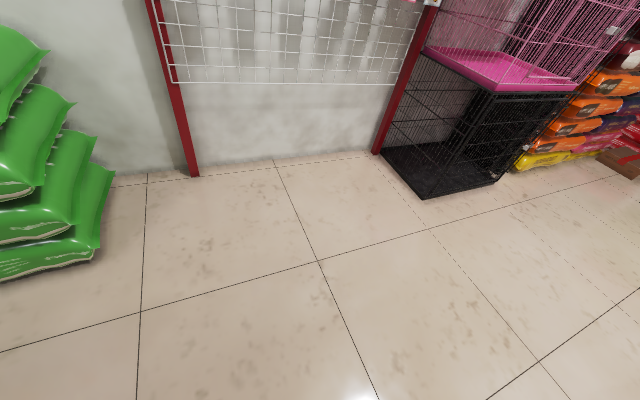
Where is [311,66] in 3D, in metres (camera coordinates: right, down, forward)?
(-0.036, -0.558, 1.039)

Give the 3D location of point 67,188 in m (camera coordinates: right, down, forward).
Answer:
(-0.755, -0.034, 0.743)

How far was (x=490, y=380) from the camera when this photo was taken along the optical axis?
2.629 feet

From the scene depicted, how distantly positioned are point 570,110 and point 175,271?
217.6 centimetres

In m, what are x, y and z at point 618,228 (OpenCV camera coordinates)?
(1.804, 0.172, 1.502)

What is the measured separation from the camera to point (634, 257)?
1341 millimetres

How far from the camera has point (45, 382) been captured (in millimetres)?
626

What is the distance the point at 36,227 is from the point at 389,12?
4.733ft

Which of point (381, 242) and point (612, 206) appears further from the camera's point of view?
point (612, 206)

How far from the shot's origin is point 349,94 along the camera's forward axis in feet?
4.248

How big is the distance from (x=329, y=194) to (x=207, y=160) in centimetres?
63.8

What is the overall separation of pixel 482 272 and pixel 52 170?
159.9 centimetres

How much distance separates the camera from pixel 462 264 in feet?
3.643

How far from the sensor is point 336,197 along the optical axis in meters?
1.274

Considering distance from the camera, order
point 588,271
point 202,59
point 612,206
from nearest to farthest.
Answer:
point 202,59 → point 588,271 → point 612,206

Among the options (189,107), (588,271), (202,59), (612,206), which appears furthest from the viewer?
(612,206)

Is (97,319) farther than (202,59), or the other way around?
(202,59)

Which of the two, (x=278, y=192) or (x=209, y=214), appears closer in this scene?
(x=209, y=214)

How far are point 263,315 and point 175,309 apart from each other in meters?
0.276

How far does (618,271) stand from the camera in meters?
1.246

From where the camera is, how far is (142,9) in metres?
0.781

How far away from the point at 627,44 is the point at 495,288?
1.374 metres

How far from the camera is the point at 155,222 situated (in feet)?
3.267
